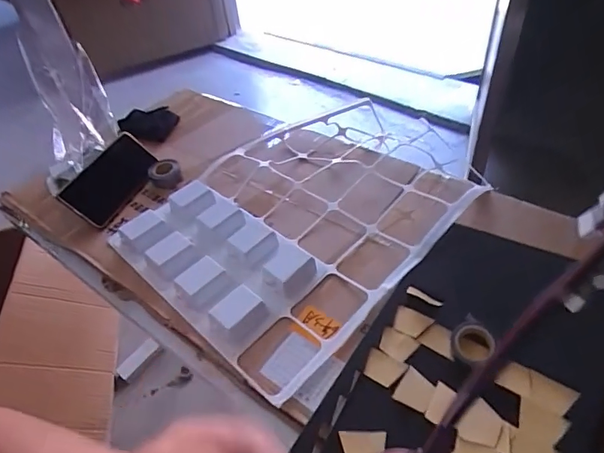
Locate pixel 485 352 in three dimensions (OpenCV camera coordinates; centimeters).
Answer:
(18.5, 12.7, 43.1)

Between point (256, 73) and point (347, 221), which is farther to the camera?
point (256, 73)

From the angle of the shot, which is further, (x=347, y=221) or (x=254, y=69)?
(x=254, y=69)

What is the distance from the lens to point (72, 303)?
79.4 cm

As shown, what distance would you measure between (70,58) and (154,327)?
18.28 inches

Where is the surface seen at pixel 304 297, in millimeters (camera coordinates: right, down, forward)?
(3, 85, 511)

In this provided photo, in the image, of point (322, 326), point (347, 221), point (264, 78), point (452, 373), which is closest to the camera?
point (452, 373)

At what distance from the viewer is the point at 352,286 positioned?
0.513 metres

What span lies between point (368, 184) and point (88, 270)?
41.2 cm

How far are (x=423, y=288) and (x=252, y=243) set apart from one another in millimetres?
216

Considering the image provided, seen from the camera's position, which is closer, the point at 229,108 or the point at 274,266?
the point at 274,266

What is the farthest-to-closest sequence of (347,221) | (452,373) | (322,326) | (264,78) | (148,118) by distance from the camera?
(264,78), (148,118), (347,221), (322,326), (452,373)

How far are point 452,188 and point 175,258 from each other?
38.4cm

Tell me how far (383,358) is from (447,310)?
0.303ft

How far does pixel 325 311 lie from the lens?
0.497 m

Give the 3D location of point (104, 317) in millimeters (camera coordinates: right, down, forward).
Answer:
(-371, 172, 804)

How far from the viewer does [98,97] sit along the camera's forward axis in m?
0.708

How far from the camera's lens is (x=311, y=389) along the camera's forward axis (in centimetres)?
43.6

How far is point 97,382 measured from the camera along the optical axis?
72.3cm

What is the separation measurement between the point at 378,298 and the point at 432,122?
4.042ft

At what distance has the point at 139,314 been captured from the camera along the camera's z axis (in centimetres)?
53.5

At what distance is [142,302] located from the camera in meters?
0.532

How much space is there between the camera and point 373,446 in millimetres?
392
